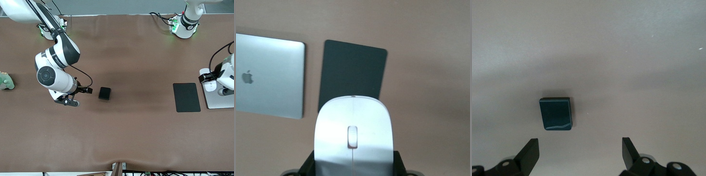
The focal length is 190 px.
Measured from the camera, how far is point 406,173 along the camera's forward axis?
115 mm

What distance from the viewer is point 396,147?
0.538 m

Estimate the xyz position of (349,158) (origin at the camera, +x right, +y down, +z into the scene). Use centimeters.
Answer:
(-0.3, 5.1, 13.4)

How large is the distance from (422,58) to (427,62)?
15 mm

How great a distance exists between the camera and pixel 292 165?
0.590 meters

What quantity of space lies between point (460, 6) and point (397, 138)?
378 millimetres

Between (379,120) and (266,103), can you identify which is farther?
(266,103)

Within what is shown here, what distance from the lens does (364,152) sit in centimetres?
13.3

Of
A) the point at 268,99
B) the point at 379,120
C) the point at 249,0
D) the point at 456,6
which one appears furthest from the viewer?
the point at 268,99

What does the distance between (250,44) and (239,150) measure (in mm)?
332

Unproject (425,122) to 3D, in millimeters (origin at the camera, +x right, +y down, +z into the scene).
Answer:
(206, 97, 509)

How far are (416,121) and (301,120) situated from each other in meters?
0.330

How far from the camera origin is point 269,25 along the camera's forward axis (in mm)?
489

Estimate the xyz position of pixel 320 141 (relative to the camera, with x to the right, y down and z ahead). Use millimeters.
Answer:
(-24, 39, 137)

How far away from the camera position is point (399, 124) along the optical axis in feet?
1.704

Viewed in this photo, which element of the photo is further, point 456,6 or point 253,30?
point 253,30

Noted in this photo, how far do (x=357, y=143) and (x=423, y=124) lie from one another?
0.432m

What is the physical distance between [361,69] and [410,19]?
0.567 ft

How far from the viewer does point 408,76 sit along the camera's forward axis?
48.3cm

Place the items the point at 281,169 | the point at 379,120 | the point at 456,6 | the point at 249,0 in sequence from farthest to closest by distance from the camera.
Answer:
the point at 281,169 → the point at 249,0 → the point at 456,6 → the point at 379,120

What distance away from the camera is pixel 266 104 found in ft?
1.765

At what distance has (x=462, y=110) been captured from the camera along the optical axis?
19.28 inches

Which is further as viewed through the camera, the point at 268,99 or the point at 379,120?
the point at 268,99
